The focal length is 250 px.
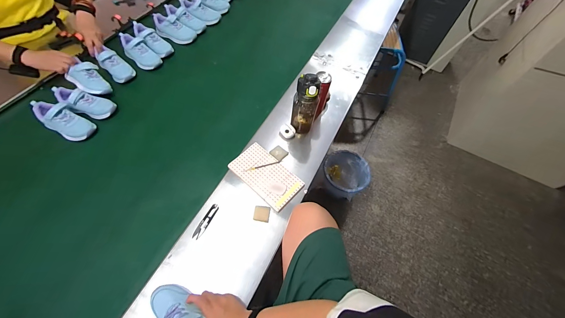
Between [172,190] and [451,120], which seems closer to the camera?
[172,190]

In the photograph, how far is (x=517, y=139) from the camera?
1.611 metres

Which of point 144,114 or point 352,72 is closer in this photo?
point 144,114

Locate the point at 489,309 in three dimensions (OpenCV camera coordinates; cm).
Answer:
(110.9, 80.6, 133.2)

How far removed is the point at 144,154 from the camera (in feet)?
2.617

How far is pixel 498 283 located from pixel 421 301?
489 mm

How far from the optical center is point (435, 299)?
1313mm

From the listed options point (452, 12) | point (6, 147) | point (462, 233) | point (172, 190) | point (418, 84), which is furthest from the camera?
point (418, 84)

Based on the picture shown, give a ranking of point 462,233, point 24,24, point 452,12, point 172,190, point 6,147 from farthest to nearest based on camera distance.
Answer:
point 452,12 → point 462,233 → point 24,24 → point 6,147 → point 172,190

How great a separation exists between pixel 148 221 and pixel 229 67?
2.196ft

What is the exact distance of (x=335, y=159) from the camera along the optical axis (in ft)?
4.713

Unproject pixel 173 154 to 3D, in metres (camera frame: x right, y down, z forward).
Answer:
(-0.355, -0.015, 0.810)

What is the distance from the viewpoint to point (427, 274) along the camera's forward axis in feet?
4.487

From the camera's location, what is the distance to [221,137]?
0.863 meters

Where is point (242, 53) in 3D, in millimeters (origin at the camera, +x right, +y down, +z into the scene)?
(-180, -469, 1107)

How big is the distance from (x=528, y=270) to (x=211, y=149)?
185.2 cm

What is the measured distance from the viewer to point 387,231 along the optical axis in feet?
4.813

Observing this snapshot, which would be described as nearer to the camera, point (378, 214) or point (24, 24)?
point (24, 24)

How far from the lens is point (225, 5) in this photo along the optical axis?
1.233 meters

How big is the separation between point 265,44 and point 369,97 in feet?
3.703

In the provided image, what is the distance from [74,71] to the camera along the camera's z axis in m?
0.868

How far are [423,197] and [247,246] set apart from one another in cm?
138.8

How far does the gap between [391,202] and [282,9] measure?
50.93 inches
